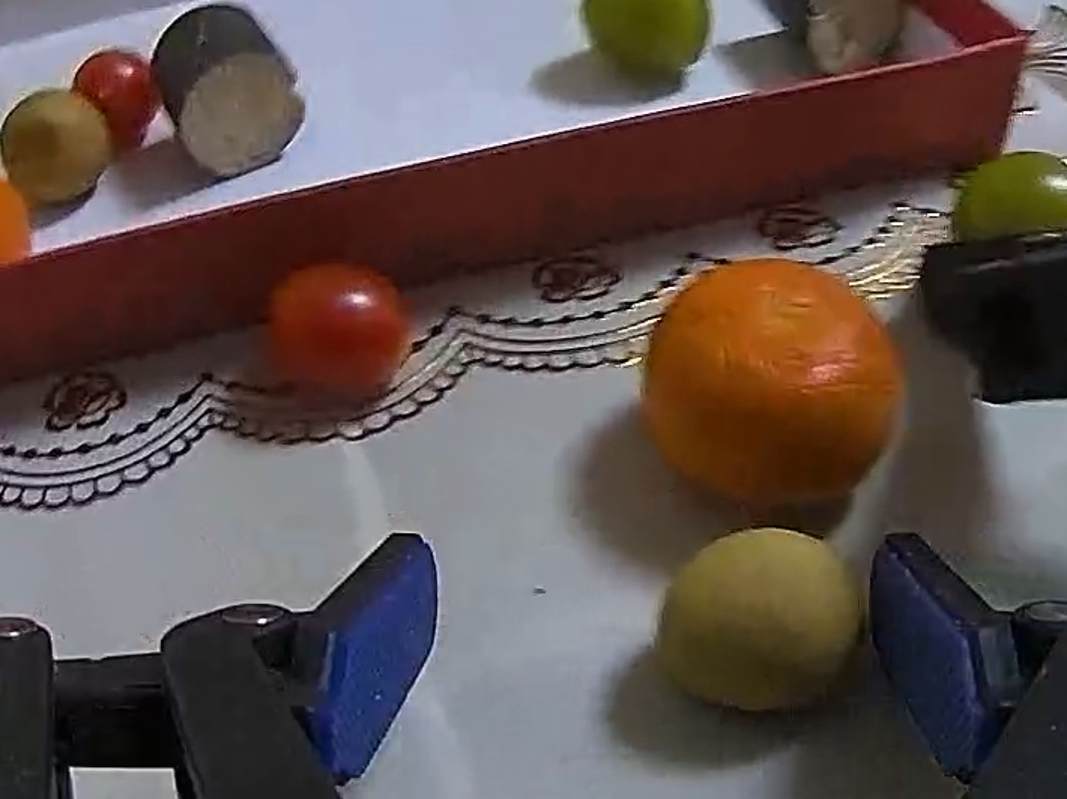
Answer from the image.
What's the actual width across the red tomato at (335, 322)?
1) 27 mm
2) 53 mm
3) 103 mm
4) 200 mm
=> 1
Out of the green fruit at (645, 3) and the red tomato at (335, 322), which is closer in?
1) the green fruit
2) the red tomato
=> 2
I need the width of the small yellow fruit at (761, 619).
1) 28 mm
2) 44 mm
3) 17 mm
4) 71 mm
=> 1
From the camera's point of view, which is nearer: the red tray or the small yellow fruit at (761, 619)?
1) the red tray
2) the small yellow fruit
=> 2
